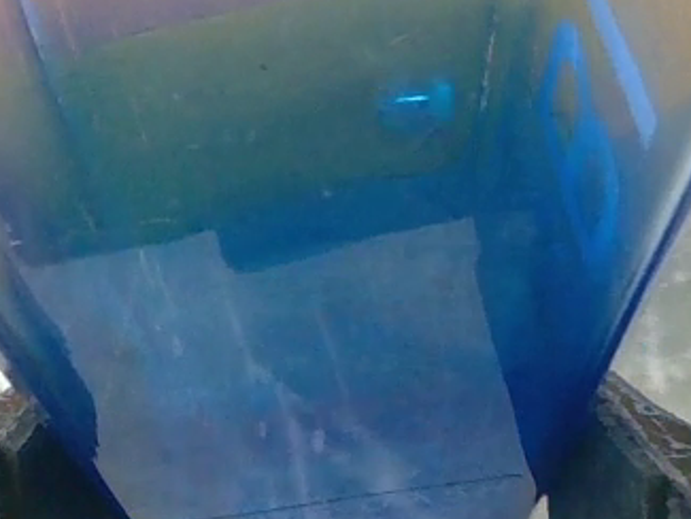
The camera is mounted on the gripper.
Compared with the point at (641, 505), is the point at (564, 517) farther from the camera? Write 1 for yes and 0 for no. Answer: 1
Which would the camera see as farther away: the point at (666, 447) or the point at (670, 300)? Answer: The point at (670, 300)
Is the point at (641, 488) nearer to the point the photo was taken from than the point at (587, 462)? Write 1 for yes and 0 for no. Answer: 1
Estimate the distance that separates the point at (670, 300) and the point at (587, 462). Report lengths in mm. Answer: 276 millimeters
